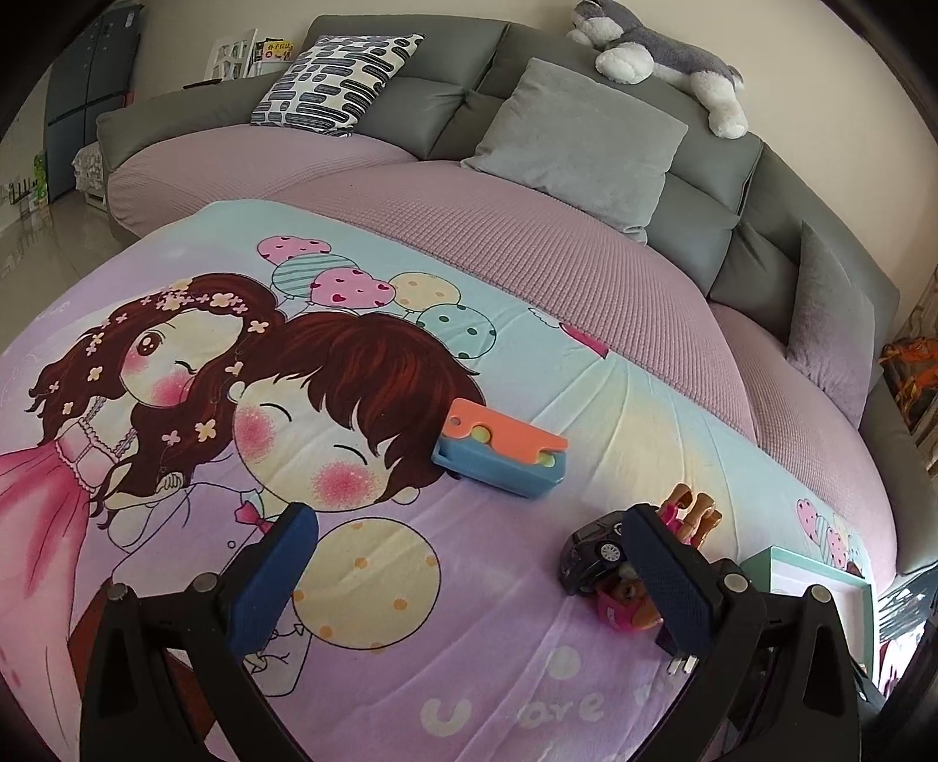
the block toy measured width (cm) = 3.8
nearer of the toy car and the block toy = toy car
